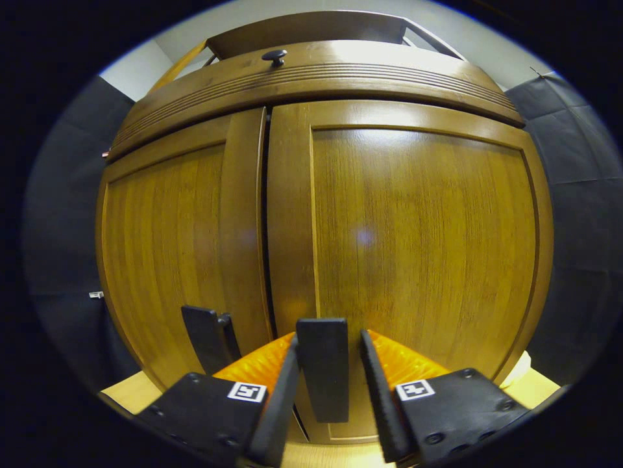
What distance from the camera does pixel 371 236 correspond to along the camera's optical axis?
134 millimetres

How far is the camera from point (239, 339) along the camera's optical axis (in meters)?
0.14

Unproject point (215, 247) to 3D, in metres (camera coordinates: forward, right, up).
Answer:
(0.148, -0.074, -0.011)

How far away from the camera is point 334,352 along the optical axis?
106 millimetres

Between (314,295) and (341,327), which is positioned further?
(314,295)

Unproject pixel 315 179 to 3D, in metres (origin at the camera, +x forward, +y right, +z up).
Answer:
(0.139, 0.003, 0.043)

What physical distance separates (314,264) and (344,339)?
0.06m

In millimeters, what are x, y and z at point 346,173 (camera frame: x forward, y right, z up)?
(137, 24, 47)

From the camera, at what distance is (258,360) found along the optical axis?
94 mm

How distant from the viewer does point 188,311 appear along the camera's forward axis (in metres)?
0.12

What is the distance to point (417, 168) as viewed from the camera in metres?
0.13

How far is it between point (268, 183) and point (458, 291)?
6.65 inches

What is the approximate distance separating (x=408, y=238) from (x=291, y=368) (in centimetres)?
11.8

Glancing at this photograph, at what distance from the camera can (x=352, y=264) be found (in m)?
0.14

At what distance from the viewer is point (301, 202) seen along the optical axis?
0.14 meters

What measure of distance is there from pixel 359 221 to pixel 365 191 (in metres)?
0.02

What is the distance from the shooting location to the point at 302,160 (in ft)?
0.46

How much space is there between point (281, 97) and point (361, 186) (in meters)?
0.12

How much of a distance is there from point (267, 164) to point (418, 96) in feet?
0.50

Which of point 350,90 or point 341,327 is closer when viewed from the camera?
point 341,327

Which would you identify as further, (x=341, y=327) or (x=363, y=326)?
(x=363, y=326)
